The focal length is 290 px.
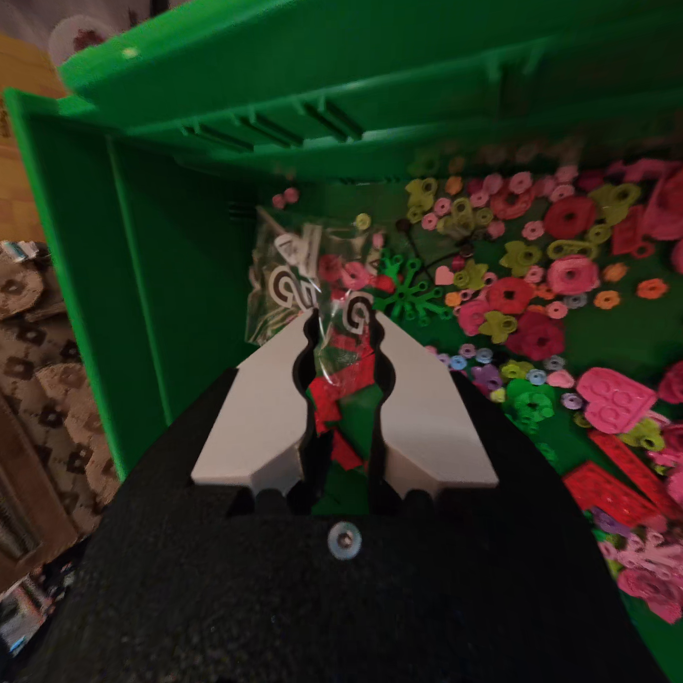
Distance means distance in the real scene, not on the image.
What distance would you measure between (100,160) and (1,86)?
97 millimetres

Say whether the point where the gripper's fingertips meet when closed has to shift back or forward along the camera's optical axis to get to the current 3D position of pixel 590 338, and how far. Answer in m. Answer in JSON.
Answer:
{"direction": "back", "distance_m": 0.030}

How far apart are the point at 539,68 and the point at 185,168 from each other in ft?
0.462

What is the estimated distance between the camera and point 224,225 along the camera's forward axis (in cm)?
16.0

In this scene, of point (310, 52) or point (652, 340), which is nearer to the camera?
point (310, 52)

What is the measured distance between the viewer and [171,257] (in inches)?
5.46

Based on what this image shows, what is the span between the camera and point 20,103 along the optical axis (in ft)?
0.294

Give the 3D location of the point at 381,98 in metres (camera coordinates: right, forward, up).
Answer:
(0.010, 0.072, 0.061)

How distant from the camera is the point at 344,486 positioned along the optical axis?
0.199 metres

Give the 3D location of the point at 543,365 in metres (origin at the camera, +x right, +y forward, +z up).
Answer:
(0.094, 0.133, -0.011)

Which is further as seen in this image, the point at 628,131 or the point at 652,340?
the point at 652,340

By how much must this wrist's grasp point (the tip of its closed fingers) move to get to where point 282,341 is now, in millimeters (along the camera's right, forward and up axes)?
(-23, -43, -15)

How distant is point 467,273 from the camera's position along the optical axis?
0.434 ft

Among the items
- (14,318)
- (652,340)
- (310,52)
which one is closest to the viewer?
(310,52)

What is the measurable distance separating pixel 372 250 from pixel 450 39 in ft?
0.318

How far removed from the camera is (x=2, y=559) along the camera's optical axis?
0.593ft

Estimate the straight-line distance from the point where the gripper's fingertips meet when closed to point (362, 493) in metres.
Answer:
0.126

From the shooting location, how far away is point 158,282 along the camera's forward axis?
13.6cm

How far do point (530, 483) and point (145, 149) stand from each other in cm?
17.6

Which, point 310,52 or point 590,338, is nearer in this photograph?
point 310,52

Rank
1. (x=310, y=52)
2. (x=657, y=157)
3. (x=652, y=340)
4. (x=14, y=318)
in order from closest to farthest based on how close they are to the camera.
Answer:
1. (x=310, y=52)
2. (x=657, y=157)
3. (x=652, y=340)
4. (x=14, y=318)

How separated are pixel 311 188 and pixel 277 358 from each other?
107 mm

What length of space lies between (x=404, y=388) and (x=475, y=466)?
29mm

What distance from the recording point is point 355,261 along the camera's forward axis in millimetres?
155

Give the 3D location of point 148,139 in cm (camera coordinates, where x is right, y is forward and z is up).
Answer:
(-7.4, 11.0, 7.8)

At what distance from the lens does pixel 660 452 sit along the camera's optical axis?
11.8cm

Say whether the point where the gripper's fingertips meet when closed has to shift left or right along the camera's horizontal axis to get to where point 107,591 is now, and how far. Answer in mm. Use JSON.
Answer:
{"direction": "left", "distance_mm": 38}
